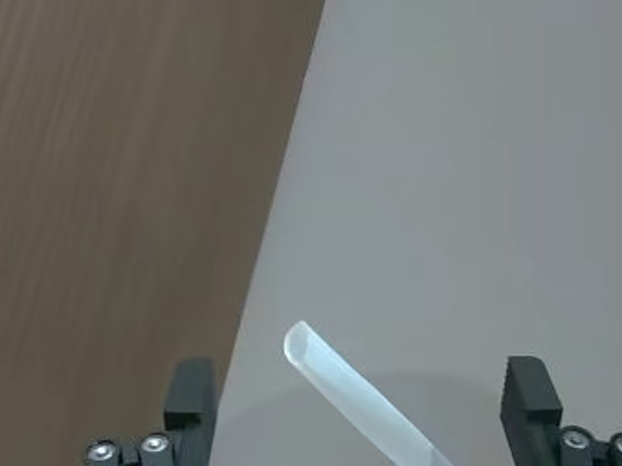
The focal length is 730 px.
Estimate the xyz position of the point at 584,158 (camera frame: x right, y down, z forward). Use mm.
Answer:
(292, -79, 760)

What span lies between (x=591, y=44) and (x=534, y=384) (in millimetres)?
686

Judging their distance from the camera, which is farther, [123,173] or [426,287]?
[426,287]

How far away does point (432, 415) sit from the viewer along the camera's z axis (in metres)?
0.783

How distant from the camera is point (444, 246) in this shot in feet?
2.612

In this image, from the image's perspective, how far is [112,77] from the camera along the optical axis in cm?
52.5

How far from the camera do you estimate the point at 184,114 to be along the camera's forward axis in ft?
2.064

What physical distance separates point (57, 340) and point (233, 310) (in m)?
0.305

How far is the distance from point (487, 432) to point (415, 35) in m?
0.448

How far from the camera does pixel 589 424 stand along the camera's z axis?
73.9cm

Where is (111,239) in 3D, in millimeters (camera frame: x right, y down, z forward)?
(-156, 5, 568)

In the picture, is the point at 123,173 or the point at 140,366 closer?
the point at 123,173

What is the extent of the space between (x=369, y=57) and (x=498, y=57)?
0.146 metres

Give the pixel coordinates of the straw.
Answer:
[393,433]

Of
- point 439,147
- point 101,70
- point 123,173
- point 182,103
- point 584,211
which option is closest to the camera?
point 101,70

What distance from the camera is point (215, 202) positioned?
0.724 m

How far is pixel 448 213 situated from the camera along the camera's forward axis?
31.44 inches

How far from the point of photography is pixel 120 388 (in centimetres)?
63.5
